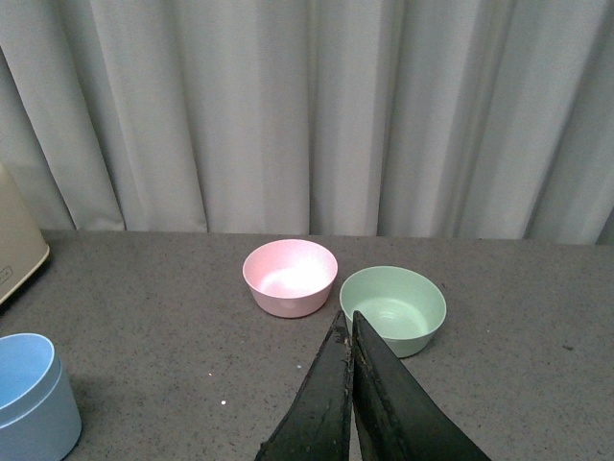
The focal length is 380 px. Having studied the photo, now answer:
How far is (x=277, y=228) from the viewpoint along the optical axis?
63.8cm

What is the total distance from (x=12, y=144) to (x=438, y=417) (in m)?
0.691

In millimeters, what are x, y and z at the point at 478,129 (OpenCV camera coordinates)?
(262, -163, 583)

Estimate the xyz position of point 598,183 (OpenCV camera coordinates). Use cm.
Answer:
(43.9, -7.7, 57.1)

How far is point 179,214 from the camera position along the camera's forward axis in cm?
62.5

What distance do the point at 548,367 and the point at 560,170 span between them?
0.341 metres

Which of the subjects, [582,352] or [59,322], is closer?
[582,352]

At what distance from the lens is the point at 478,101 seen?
555 millimetres

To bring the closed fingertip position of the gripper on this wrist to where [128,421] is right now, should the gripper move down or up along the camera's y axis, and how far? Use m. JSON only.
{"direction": "down", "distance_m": 0.154}

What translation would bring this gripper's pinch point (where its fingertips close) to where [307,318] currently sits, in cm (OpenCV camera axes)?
(-0.8, 8.0, 37.2)

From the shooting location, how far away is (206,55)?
19.88 inches

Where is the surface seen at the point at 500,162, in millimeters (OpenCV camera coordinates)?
(301, -113, 593)

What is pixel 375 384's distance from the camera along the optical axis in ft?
0.239

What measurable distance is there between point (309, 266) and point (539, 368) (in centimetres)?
29.6

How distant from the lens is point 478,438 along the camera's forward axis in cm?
34.5

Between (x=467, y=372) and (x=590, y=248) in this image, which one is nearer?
(x=467, y=372)

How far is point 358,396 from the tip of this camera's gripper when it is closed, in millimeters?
21

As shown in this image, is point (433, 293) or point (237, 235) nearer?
point (433, 293)

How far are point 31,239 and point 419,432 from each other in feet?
2.012

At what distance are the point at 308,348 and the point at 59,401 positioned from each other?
23.8 centimetres

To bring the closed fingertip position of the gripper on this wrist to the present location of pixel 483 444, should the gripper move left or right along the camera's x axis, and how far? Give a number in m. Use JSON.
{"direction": "right", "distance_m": 0.150}

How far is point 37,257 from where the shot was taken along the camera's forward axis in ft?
1.759

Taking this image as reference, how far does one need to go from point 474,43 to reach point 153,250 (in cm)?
54.3

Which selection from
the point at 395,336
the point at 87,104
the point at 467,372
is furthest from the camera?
the point at 87,104

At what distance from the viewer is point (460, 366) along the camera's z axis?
412mm

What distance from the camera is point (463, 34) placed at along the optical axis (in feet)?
1.579

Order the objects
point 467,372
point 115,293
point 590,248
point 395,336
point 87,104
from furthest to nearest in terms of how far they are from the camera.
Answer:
point 590,248, point 87,104, point 115,293, point 395,336, point 467,372
